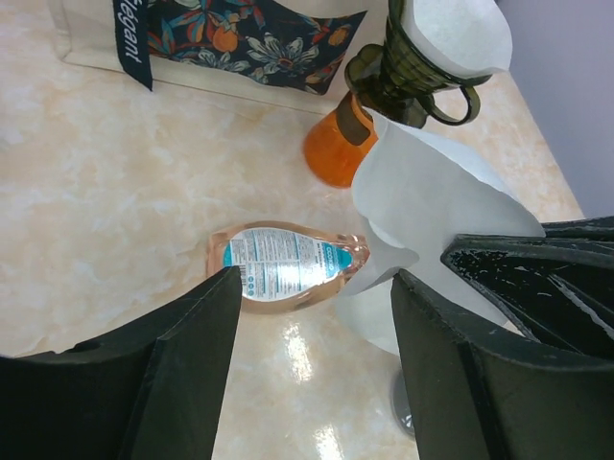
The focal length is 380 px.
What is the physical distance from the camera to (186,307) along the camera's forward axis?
10.1 centimetres

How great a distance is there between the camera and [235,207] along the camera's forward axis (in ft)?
1.307

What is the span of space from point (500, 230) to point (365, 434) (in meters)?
0.311

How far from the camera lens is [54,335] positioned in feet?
0.985

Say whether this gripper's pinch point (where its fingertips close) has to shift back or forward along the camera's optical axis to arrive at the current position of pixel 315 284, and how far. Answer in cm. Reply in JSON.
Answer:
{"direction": "forward", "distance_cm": 20.1}

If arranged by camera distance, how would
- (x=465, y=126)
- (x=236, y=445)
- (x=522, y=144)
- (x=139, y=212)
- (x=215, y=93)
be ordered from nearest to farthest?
(x=236, y=445)
(x=139, y=212)
(x=215, y=93)
(x=465, y=126)
(x=522, y=144)

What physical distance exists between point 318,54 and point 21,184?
30.0 centimetres

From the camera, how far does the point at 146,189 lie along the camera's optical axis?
1.209 feet

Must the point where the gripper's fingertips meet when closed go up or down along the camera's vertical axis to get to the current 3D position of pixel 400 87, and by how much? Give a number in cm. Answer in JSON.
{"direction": "up", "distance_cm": 14.2}

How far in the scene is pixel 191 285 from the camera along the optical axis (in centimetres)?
35.4

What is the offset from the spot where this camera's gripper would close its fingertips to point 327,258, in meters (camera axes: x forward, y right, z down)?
(0.211, 0.014, 0.007)

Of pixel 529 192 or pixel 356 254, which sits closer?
pixel 356 254

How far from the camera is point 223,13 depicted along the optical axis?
35.5 cm

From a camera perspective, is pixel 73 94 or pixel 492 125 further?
pixel 492 125

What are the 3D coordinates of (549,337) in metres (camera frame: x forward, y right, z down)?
(0.135, 0.086, 0.039)

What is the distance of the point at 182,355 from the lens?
0.286 ft

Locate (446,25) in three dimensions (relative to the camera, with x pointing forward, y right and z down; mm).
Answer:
(260, 94, -144)

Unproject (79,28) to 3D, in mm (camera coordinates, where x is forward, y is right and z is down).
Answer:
(359, -225, -196)

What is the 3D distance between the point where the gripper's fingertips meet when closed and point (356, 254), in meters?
0.230

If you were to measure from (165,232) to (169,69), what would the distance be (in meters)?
0.187

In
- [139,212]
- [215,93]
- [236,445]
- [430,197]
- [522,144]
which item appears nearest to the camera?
[430,197]

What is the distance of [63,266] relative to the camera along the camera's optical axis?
31.9 cm

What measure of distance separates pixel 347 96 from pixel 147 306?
27.4cm

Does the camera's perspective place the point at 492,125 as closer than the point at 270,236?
No

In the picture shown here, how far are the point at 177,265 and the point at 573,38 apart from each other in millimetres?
761

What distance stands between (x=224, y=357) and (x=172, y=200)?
28.1 centimetres

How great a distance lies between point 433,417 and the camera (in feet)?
0.314
